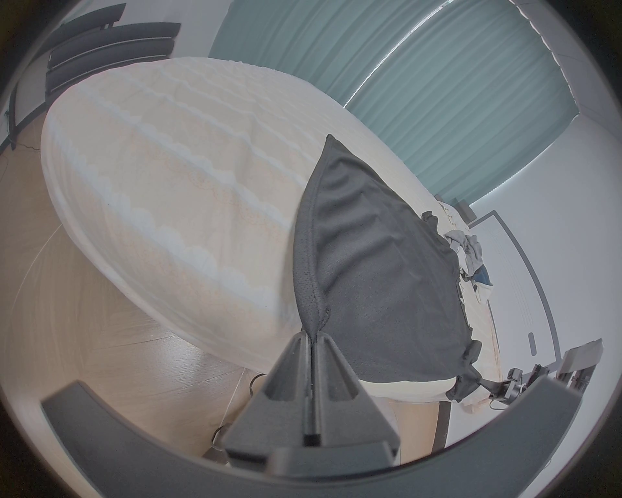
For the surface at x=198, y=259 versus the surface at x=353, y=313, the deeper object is the surface at x=353, y=313.
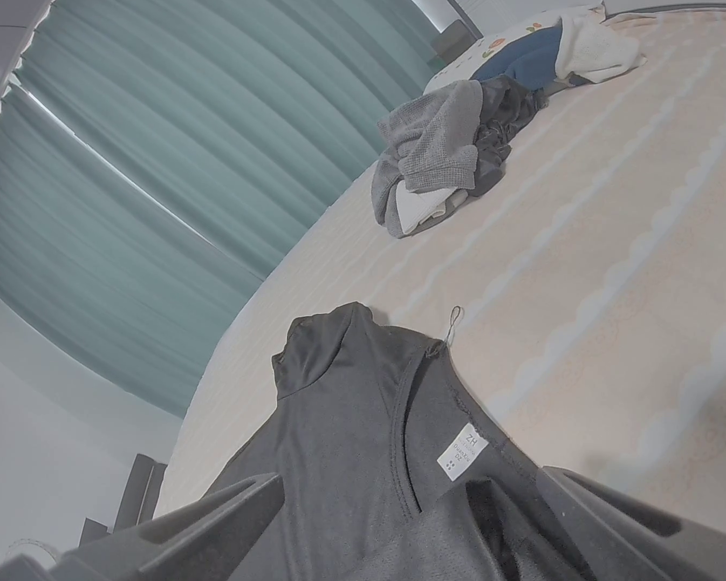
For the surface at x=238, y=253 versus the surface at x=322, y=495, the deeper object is the surface at x=238, y=253.
